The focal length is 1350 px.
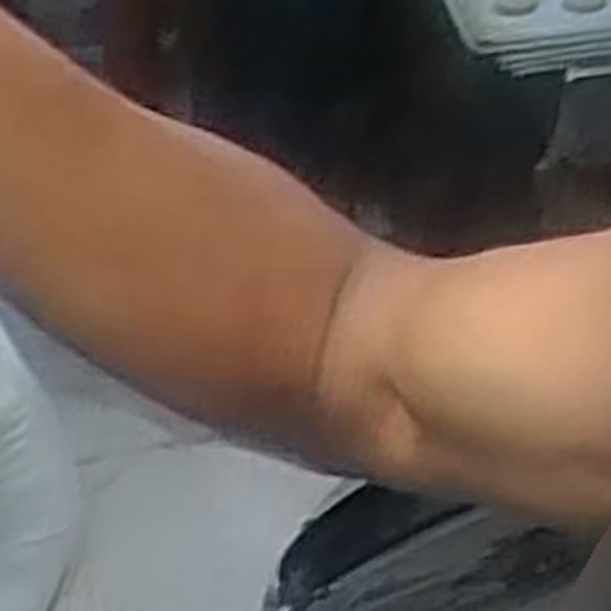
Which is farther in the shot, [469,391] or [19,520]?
[19,520]

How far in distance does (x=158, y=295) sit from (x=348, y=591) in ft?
3.319

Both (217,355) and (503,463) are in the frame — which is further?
(217,355)

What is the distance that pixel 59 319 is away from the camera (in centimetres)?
41.2

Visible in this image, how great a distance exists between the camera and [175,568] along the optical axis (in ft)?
5.959

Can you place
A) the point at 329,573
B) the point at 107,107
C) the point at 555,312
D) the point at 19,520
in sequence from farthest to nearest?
the point at 19,520, the point at 329,573, the point at 107,107, the point at 555,312

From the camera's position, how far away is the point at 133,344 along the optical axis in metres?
0.423

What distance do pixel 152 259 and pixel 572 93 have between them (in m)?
0.919

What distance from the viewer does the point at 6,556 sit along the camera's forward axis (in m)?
1.682

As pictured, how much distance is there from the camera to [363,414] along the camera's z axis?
0.428 m

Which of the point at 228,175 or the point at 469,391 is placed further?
the point at 228,175

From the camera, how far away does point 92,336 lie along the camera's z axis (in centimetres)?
41.9

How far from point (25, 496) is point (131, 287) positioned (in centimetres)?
129.8

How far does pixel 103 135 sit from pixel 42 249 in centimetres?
3.8

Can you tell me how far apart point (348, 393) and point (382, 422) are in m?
0.014

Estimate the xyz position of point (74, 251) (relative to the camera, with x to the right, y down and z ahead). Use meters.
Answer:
(-0.066, -0.015, 0.388)

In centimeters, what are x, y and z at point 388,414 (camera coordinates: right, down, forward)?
(2.6, 3.4, 42.2)

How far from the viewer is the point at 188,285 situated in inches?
16.03

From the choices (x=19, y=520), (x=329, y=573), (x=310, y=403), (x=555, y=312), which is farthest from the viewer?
(x=19, y=520)

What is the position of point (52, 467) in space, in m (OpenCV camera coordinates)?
(-0.307, 0.197, 1.634)

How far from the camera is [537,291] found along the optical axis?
362 millimetres

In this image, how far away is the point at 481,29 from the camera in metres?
1.315

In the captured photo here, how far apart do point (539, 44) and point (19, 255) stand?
96.7 centimetres
